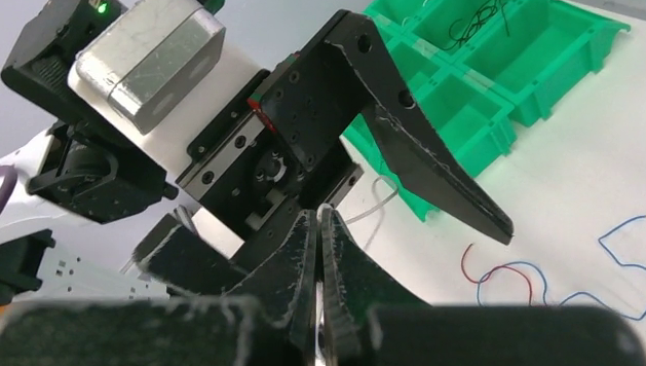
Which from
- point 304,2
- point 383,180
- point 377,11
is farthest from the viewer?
point 304,2

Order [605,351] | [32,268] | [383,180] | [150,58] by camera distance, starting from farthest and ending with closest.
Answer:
[383,180], [32,268], [150,58], [605,351]

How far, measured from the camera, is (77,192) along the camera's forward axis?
27.1cm

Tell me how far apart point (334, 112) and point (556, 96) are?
0.49 m

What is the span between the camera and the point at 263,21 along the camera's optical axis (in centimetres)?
86.5

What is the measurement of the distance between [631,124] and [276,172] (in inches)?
19.87

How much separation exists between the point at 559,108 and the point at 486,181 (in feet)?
0.45

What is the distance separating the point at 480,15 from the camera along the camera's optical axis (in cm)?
70.7

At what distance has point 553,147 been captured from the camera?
0.56 m

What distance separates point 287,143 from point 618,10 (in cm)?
63.5

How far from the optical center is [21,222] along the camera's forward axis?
311mm

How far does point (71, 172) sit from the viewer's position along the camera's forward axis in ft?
0.86

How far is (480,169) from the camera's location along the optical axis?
59.5cm

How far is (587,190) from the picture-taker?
51.7 centimetres

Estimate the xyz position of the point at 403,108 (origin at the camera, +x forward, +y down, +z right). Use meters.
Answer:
(0.198, -0.034, 0.036)

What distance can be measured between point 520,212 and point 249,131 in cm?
45.8

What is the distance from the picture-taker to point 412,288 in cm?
58.5

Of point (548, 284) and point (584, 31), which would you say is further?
point (584, 31)

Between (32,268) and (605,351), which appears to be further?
(32,268)

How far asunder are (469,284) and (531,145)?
201mm

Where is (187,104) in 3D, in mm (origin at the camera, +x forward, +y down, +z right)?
(178, -32, -56)

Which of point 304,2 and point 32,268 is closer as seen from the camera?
point 32,268

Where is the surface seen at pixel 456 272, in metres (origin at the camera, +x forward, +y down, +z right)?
(0.562, 0.113, 0.168)
